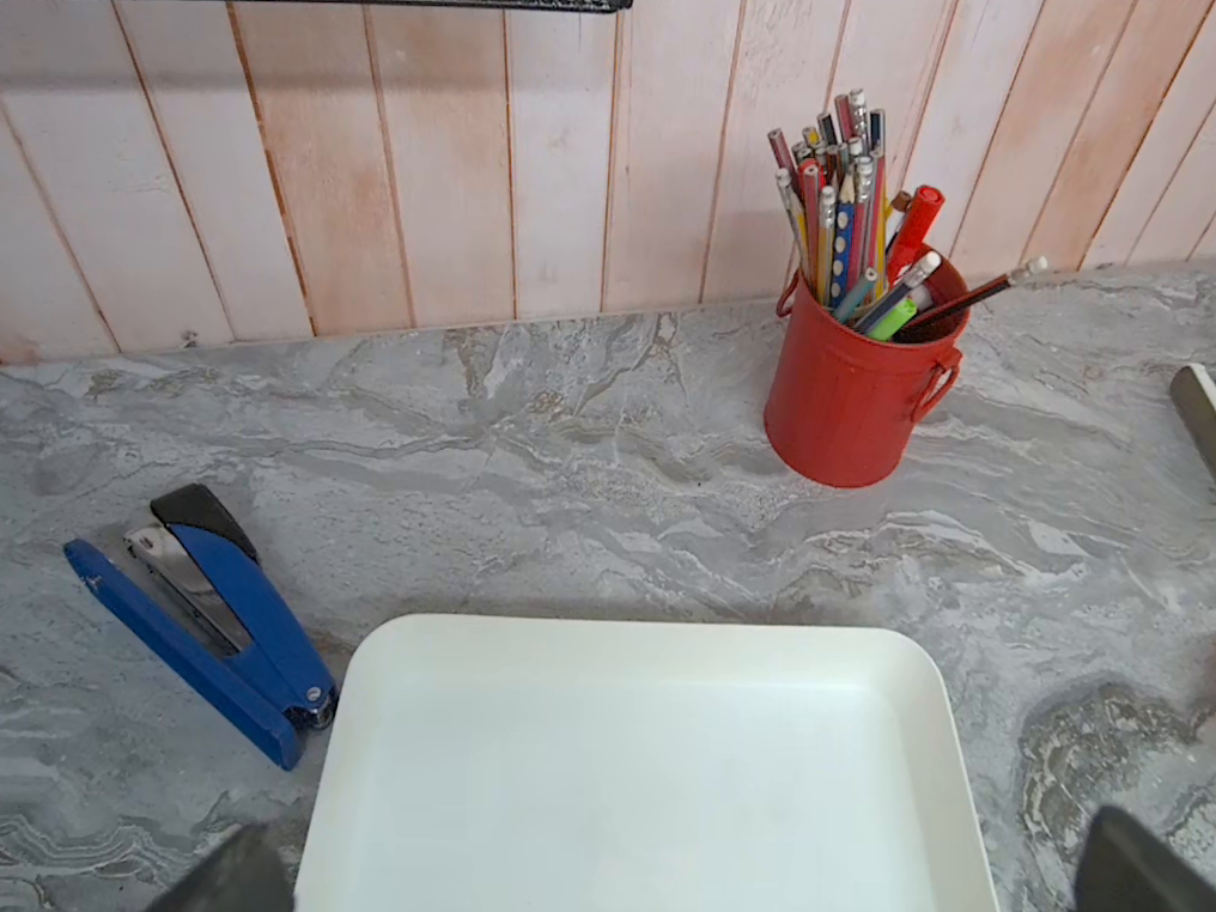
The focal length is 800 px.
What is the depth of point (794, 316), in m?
0.452
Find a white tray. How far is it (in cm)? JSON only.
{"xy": [649, 865], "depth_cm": 33.9}
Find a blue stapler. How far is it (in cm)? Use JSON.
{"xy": [242, 656], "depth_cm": 35.6}
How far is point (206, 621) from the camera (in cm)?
36.8
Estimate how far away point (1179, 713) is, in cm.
41.4
